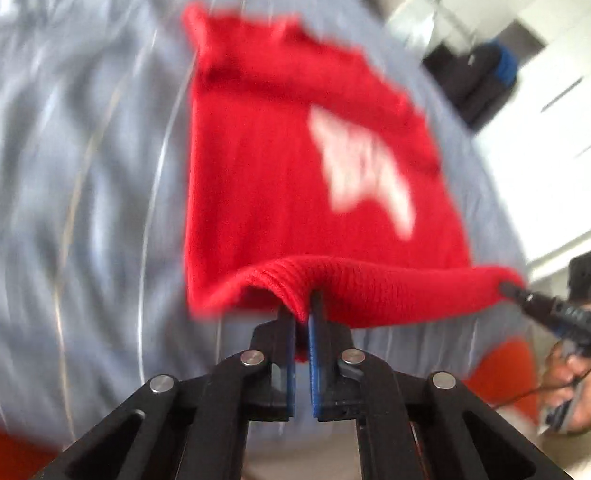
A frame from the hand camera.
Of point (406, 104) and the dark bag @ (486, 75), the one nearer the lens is point (406, 104).
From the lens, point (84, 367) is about 12.6 cm away.
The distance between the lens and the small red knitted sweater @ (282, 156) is 24.7 cm.
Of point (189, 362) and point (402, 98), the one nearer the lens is point (189, 362).
